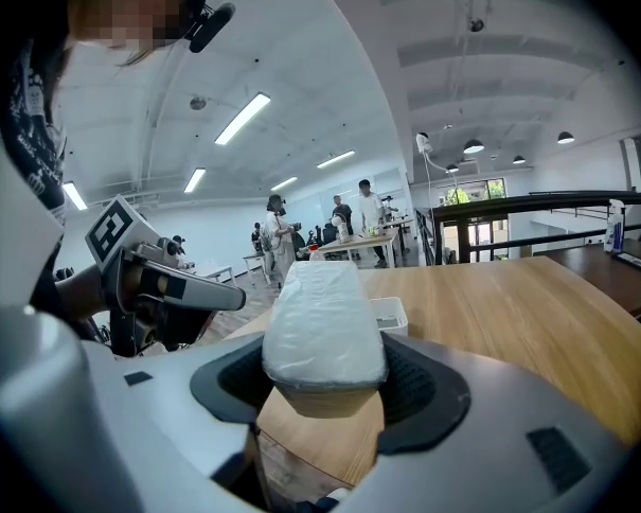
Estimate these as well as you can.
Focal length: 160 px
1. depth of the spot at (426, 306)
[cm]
40.6
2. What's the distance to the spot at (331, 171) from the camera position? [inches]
206.6
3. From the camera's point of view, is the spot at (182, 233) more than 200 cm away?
yes
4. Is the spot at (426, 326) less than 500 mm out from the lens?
yes
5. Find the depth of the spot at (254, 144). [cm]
356.5
